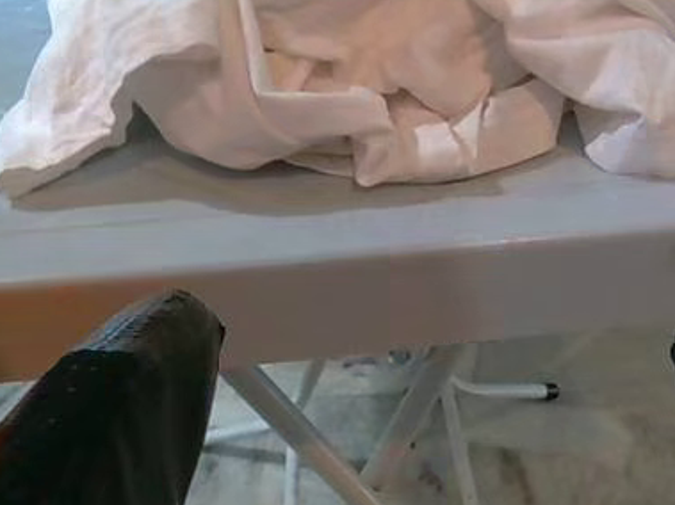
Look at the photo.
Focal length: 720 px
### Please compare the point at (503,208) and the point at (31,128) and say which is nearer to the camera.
the point at (503,208)

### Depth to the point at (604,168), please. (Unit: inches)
9.9 inches

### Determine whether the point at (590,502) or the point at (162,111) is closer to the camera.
the point at (162,111)

